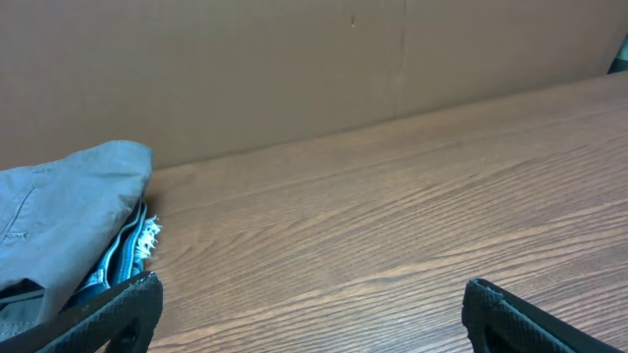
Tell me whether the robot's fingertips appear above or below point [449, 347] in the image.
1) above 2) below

1

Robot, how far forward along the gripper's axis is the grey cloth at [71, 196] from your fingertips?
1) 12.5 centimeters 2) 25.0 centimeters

2

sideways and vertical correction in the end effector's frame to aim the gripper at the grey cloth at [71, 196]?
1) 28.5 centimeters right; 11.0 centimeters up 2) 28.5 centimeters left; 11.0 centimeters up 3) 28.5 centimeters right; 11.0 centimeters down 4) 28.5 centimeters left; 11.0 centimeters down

4

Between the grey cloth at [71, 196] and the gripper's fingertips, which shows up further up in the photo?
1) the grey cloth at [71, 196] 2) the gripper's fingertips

1

